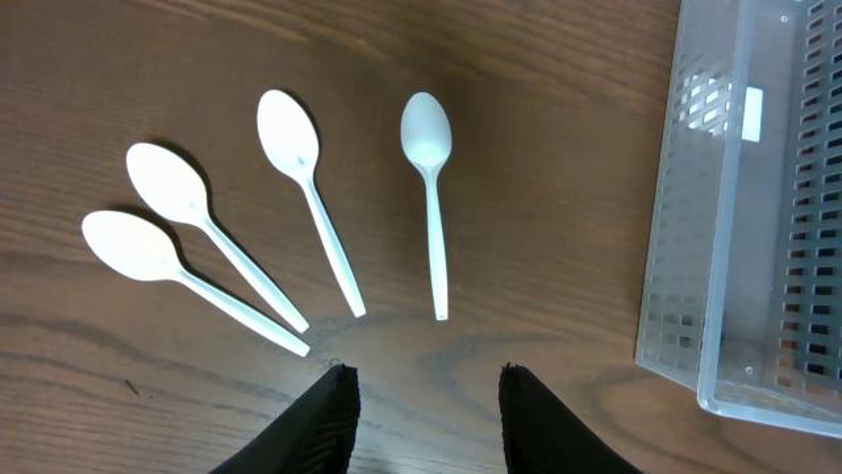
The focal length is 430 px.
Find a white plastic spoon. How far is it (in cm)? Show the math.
Location: (167, 182)
Opposite edges: (131, 147), (308, 324)
Size in pixels = √((308 − 131)² + (324 − 147)²) = 250 px
Real size ≈ 17.2 cm
Distance = focal length × real size ÷ size in pixels = 430 × 17.2 ÷ 250 = 29.6 cm
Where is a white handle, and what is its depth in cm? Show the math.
Location: (255, 321)
Opposite edges: (179, 277), (307, 350)
Size in pixels = √((307 − 179)² + (350 − 277)²) = 147 px
Real size ≈ 10.0 cm
Distance = focal length × real size ÷ size in pixels = 430 × 10.0 ÷ 147 = 29.3 cm
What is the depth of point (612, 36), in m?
0.343
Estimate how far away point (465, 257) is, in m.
0.313
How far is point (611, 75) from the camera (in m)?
0.339
